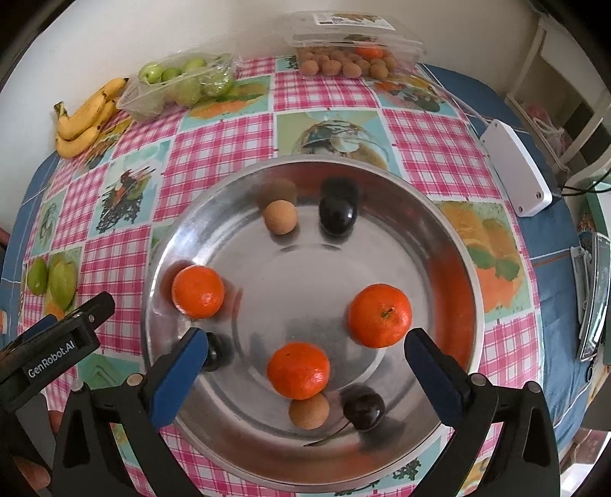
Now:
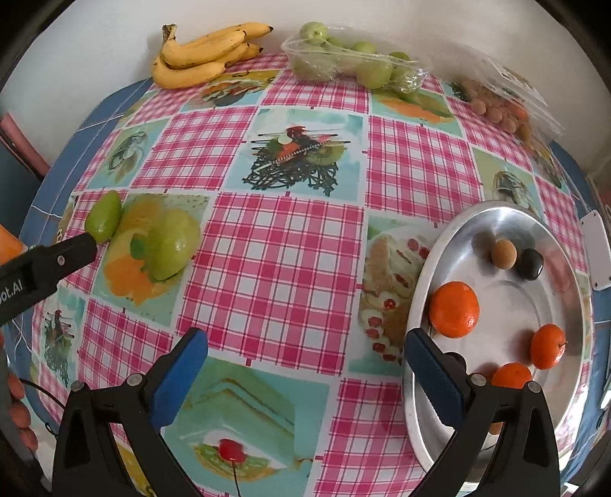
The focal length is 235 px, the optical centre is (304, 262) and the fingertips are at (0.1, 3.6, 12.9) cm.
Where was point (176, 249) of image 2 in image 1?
[62, 288]
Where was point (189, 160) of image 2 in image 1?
[74, 221]
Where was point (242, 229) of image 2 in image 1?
[94, 264]
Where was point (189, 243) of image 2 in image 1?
[68, 282]
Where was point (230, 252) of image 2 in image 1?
[90, 281]
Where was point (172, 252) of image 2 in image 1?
[60, 291]
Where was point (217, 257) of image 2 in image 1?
[85, 286]
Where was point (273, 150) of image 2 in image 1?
[112, 197]
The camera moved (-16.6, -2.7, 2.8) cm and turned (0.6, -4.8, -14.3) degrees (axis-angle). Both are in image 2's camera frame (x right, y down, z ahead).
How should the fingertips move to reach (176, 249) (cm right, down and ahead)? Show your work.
In image 1: (62, 288)
Lens distortion: too large to triangulate
Depth by eye ~ 14.5 cm
Right of the camera ~ -8.9 cm
Down from the camera ~ -0.9 cm
Offset = (right, down, depth) - fingertips = (-8.9, -0.9, 14.5) - (0.1, 3.6, 12.9) = (-9.0, -4.5, 1.6) cm
Between the fingers? no
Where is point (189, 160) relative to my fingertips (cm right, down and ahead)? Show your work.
In image 1: (74, 221)
Lens distortion: too large to triangulate
Depth by eye ~ 20.6 cm
Right of the camera ~ -12.0 cm
Down from the camera ~ -10.7 cm
Offset = (right, down, depth) - fingertips = (-12.0, -10.7, 20.6) - (0.1, 3.6, 12.9) = (-12.1, -14.3, 7.7) cm
Between the fingers? no
